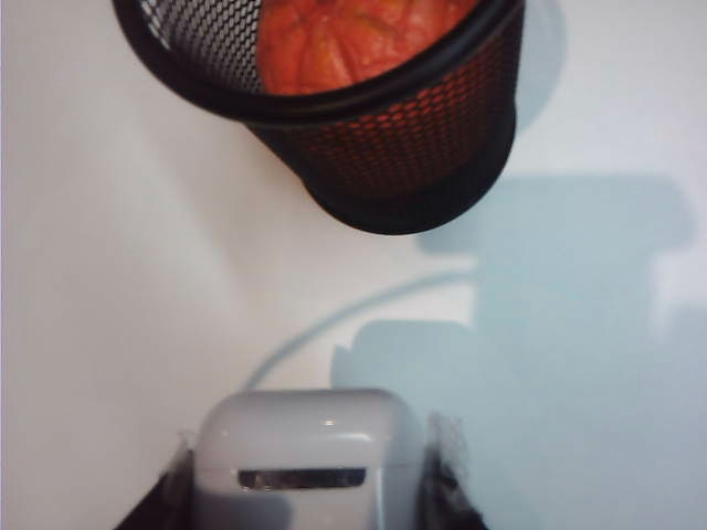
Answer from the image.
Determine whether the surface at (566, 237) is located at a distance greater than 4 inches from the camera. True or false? True
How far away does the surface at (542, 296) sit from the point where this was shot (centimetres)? About 17.1 centimetres
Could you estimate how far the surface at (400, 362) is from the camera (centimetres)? About 17.9 centimetres
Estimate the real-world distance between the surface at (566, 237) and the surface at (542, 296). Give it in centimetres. About 2.2 centimetres
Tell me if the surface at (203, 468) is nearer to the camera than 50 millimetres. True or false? False
